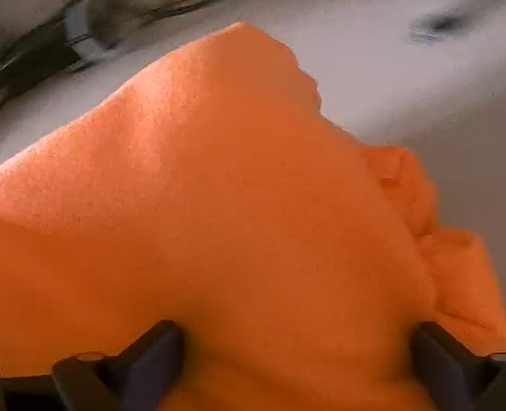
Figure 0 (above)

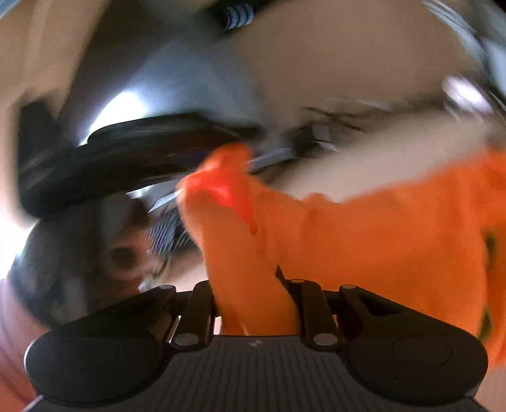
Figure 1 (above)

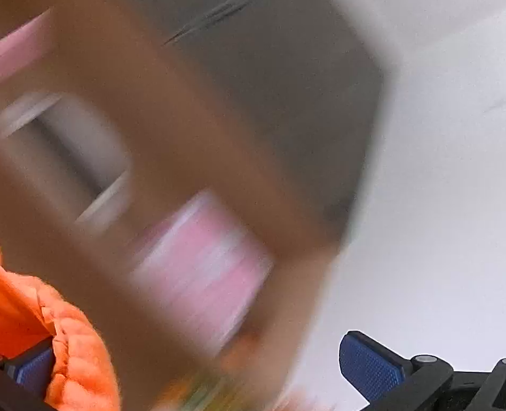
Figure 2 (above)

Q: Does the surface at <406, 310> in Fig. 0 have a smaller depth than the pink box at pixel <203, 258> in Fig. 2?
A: Yep.
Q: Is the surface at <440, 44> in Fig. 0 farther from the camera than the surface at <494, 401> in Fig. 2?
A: Yep.
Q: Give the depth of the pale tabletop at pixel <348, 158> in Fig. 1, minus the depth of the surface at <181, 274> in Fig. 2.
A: -0.14 m.
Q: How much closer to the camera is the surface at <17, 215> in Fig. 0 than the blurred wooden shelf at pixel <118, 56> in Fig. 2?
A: 0.47 m.
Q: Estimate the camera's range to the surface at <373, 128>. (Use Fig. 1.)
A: Approx. 0.35 m.
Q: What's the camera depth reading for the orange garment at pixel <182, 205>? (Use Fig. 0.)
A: Approx. 0.14 m.
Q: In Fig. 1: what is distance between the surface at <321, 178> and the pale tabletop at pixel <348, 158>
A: Approx. 0.05 m.
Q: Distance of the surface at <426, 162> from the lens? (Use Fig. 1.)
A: Approx. 0.24 m.
